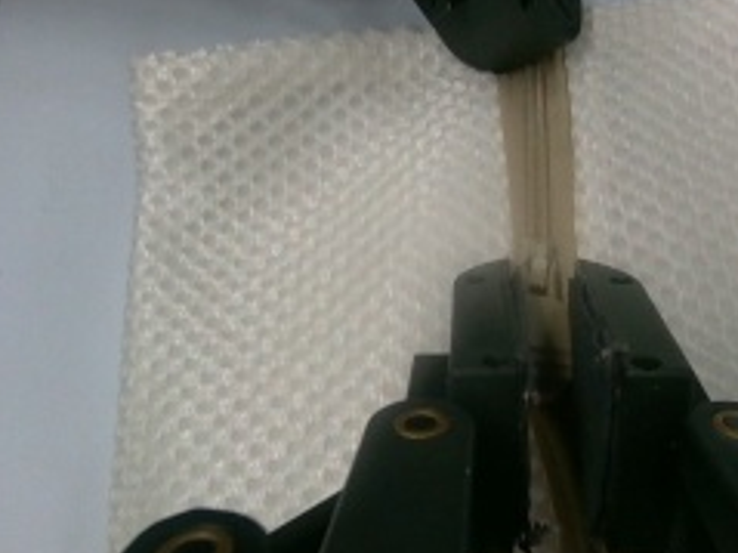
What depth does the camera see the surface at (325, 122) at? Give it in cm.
Around 13.5 cm.
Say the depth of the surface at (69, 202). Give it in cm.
Around 15.3 cm.
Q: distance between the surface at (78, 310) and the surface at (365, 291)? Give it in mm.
Around 60 mm.
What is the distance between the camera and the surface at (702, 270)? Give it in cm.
Around 11.2 cm.
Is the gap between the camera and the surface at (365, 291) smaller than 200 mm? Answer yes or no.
Yes.
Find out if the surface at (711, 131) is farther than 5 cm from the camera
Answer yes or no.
Yes.
